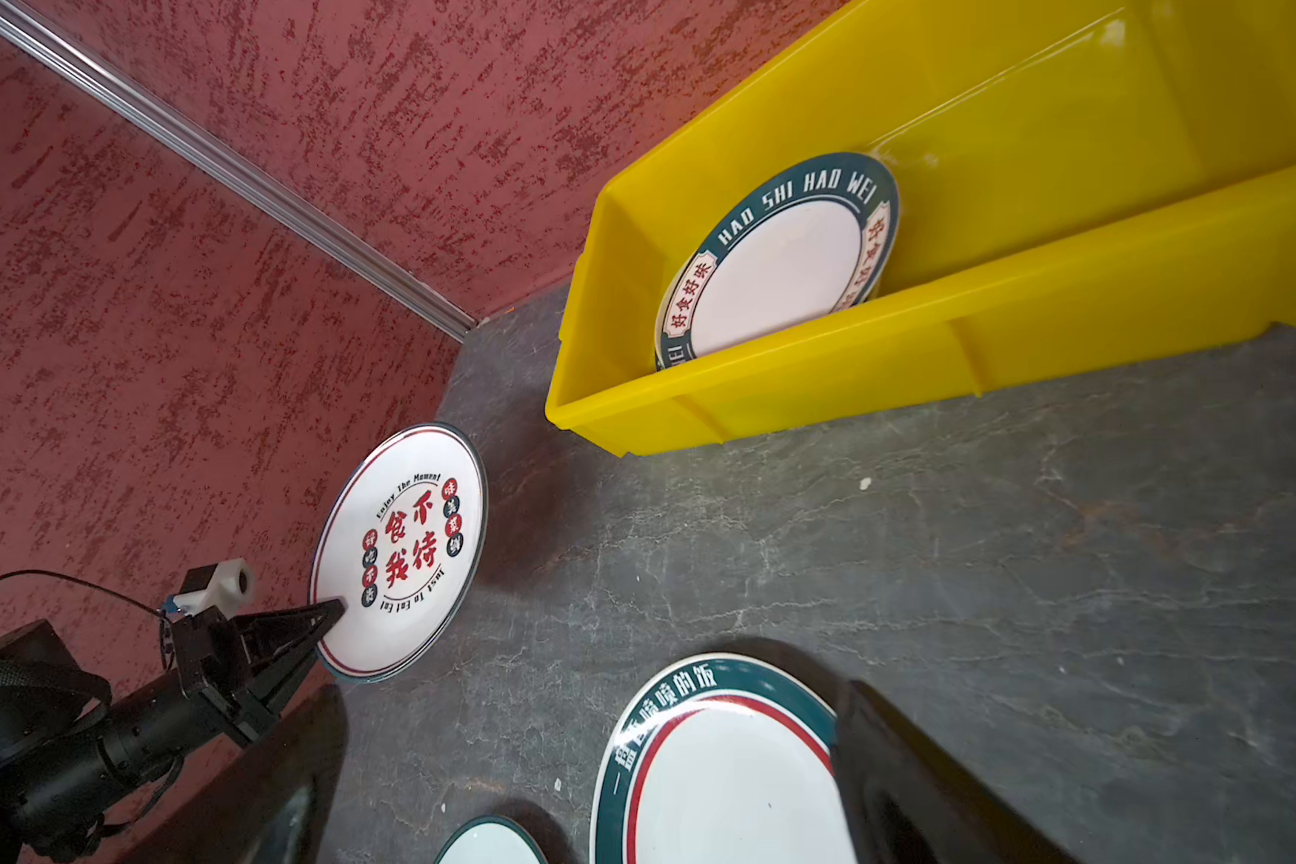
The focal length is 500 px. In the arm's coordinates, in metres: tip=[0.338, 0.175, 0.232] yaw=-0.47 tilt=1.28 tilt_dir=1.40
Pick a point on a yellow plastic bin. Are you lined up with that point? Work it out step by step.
Yellow plastic bin: pixel (1087, 137)
Where the gripper would land, going straight down: (943, 809)
Error right in the picture ~ 0.191 m
Error up in the picture ~ 0.274 m
Picture right, in the arm's axes = (cos(yaw), sin(yaw)) = (cos(-0.47), sin(-0.47)) = (0.892, -0.453)
Picture up, in the arm's axes = (-sin(yaw), cos(yaw)) = (0.453, 0.892)
Move = error right * picture right + error up * picture up = 0.191 * (0.892, -0.453) + 0.274 * (0.453, 0.892) = (0.294, 0.158) m
Target = tip + move = (0.338, 0.175) + (0.294, 0.158) = (0.632, 0.333) m
Length of the move = sqrt(0.294**2 + 0.158**2) = 0.334 m
Lined up (within 0.02 m)? 0.334 >= 0.02, so no
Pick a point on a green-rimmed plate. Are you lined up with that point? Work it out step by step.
Green-rimmed plate: pixel (717, 809)
Where the gripper would land, going straight down: (943, 809)
Error right in the picture ~ -0.108 m
Error up in the picture ~ 0.005 m
Picture right, in the arm's axes = (cos(yaw), sin(yaw)) = (cos(-0.47), sin(-0.47)) = (0.892, -0.453)
Picture up, in the arm's axes = (-sin(yaw), cos(yaw)) = (0.453, 0.892)
Move = error right * picture right + error up * picture up = -0.108 * (0.892, -0.453) + 0.005 * (0.453, 0.892) = (-0.094, 0.053) m
Target = tip + move = (0.338, 0.175) + (-0.094, 0.053) = (0.244, 0.228) m
Length of the move = sqrt((-0.094)**2 + 0.053**2) = 0.108 m
Lined up (within 0.02 m)? 0.108 >= 0.02, so no
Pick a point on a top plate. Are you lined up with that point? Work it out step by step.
Top plate: pixel (401, 544)
Where the gripper would land, going straight down: (943, 809)
Error right in the picture ~ -0.303 m
Error up in the picture ~ 0.179 m
Picture right, in the arm's axes = (cos(yaw), sin(yaw)) = (cos(-0.47), sin(-0.47)) = (0.892, -0.453)
Picture up, in the arm's axes = (-sin(yaw), cos(yaw)) = (0.453, 0.892)
Move = error right * picture right + error up * picture up = -0.303 * (0.892, -0.453) + 0.179 * (0.453, 0.892) = (-0.189, 0.297) m
Target = tip + move = (0.338, 0.175) + (-0.189, 0.297) = (0.149, 0.472) m
Length of the move = sqrt((-0.189)**2 + 0.297**2) = 0.352 m
Lined up (within 0.02 m)? 0.352 >= 0.02, so no
